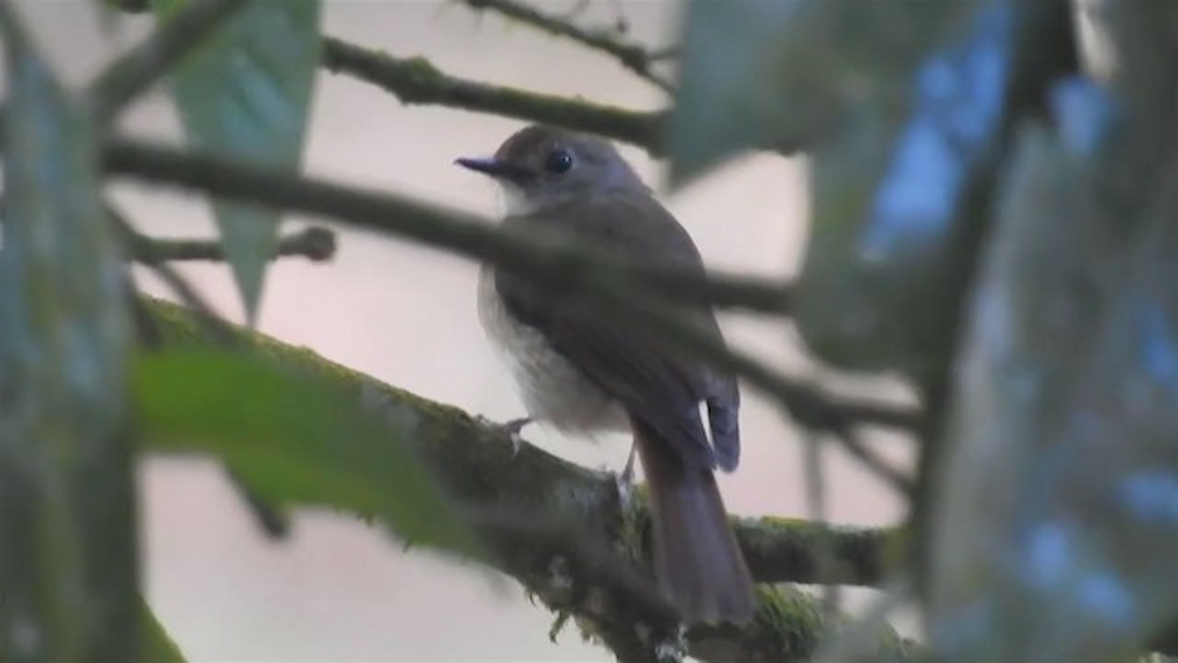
distance camera the thin twig at (x=492, y=249)
Give it in centimetres. Just the number.
51.1

What distance separates the thin twig at (x=492, y=249) from the green leaf at (x=293, y=439) in centimetres? Just the number.
4.7

The green leaf at (x=293, y=439) is how far from the camera in centimetres? Just the number.
49.8

